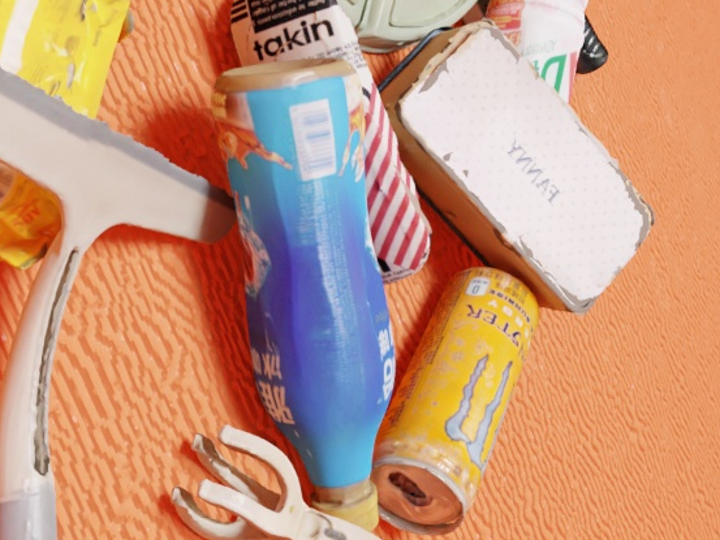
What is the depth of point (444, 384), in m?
0.606
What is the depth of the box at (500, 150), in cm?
68.2
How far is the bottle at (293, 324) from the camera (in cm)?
53.9
